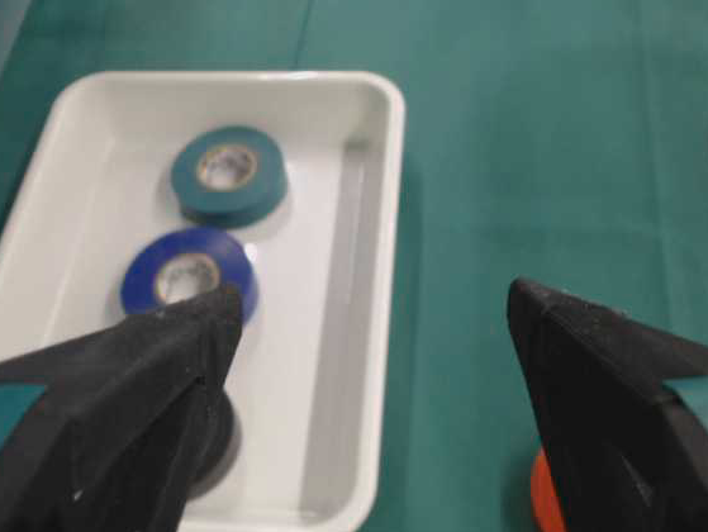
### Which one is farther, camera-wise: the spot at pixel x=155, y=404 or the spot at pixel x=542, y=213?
the spot at pixel x=542, y=213

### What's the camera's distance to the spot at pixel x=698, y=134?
510 mm

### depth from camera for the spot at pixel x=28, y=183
480 mm

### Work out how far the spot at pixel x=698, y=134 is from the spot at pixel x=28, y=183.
415 mm

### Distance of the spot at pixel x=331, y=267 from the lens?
478 mm

